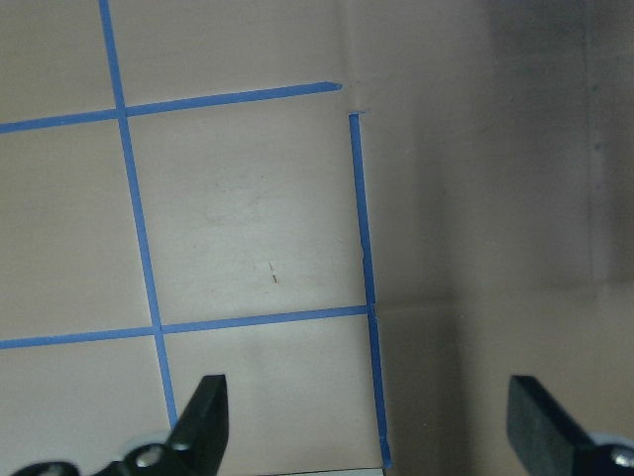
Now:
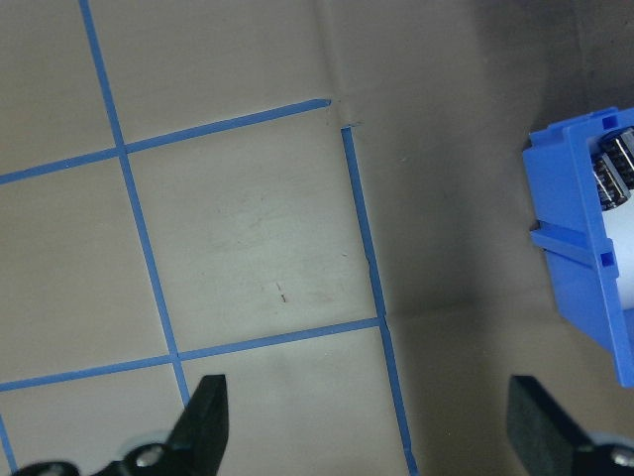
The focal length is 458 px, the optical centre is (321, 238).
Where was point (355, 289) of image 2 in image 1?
[347, 275]
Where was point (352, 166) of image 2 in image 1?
[356, 152]
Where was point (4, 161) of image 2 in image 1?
out of view
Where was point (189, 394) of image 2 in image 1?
[169, 368]
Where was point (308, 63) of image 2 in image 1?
[323, 45]
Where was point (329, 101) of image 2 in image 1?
[340, 85]
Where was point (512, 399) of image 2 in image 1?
on the gripper
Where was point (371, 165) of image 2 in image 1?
[376, 153]
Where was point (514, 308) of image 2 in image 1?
[499, 307]
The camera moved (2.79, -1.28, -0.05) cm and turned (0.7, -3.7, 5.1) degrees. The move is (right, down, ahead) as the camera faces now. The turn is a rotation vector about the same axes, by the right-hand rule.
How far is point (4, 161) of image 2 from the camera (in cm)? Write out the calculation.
Match in image 1: out of view, so can't triangulate
Depth ≈ 51.3 cm
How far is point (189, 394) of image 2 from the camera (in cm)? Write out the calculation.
Match in image 1: (169, 368)
Lens distortion: small
Corrected for the turn = (169, 368) rotated by (-0.7, 3.7, -5.1) degrees = (213, 383)
Parallax in x = 213 − 189 = 24 px
Pixels from centre = 213 − 321 = -108 px
Depth = (focal length × move right − pixels from centre × move ahead) / parallax = (458 × 2.79 − (-108) × (-0.05)) / 24 = (1277.82 − 5.4) / 24 = 1272.42 / 24 = 53.0 cm
